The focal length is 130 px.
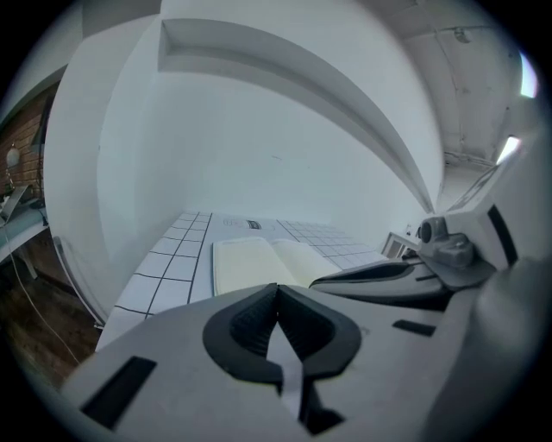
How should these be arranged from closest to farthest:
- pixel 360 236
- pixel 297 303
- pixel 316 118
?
pixel 297 303 → pixel 316 118 → pixel 360 236

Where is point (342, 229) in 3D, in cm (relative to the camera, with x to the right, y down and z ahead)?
(47.2, 6.1, 86.6)

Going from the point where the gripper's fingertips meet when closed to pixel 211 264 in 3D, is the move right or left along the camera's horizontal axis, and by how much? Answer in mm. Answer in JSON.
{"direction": "left", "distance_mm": 135}

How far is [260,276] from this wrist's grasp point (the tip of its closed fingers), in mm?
146

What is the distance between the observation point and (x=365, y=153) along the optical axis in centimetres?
72.0

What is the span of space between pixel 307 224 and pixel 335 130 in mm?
540

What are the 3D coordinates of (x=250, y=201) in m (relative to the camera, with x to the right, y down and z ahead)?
(-0.113, -0.084, 0.563)

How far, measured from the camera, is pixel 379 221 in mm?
1070

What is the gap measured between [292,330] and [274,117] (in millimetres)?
651

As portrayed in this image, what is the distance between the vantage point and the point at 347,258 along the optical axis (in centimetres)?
39.0

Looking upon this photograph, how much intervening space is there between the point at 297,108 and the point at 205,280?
0.71m

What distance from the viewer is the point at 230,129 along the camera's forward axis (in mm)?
433

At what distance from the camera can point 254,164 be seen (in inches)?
20.24

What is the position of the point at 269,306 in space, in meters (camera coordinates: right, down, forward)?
(-0.005, 0.065, 0.087)

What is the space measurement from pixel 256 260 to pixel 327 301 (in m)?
0.24

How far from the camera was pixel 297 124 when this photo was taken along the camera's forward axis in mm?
516

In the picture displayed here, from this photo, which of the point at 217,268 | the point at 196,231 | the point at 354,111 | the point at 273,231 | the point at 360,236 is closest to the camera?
the point at 217,268

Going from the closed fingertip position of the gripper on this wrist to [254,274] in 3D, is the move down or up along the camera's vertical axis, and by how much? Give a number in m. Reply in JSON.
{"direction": "down", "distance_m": 0.052}

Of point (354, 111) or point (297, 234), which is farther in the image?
point (354, 111)

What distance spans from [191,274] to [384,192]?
138.6 centimetres

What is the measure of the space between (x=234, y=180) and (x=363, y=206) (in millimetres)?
916

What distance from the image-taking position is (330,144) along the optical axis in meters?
0.61

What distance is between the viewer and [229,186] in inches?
20.01

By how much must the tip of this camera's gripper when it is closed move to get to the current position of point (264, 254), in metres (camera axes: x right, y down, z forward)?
(-0.038, 0.030, 0.207)

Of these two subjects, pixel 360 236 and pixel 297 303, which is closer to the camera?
pixel 297 303

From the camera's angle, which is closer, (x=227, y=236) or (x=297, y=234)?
(x=227, y=236)

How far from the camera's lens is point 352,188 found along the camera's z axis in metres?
0.77
